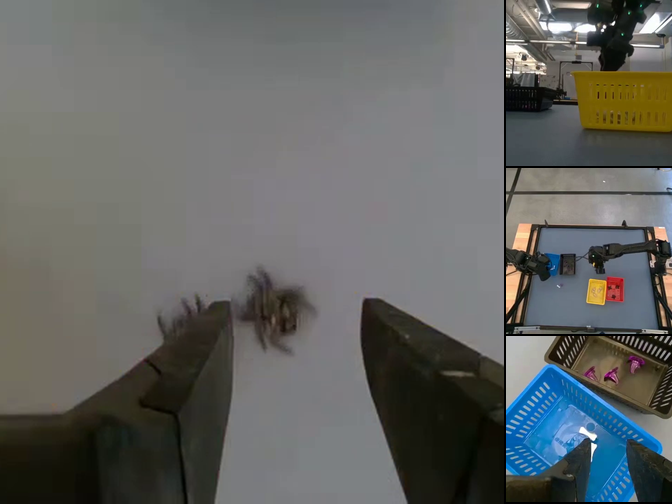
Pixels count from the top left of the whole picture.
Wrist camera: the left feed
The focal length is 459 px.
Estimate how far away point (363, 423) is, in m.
0.186
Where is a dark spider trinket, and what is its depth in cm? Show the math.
Position in the image: (275, 311)
Opposite edges: (257, 340), (284, 287)
Apparent size = √((284 − 257)² + (340 − 287)²) = 59 px
True size ≈ 2.3 cm
Depth = focal length × true size / apparent size = 459 × 2.3 / 59 = 17.9 cm
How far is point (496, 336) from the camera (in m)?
0.191
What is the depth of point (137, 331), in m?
0.179
